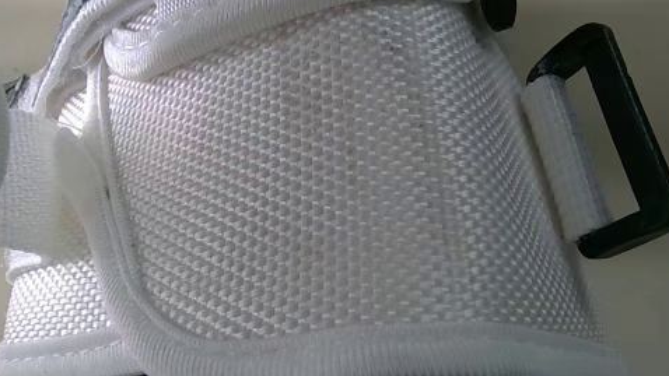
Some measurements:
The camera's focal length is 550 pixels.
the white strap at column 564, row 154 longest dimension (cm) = 2.8
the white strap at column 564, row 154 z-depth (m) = 0.091
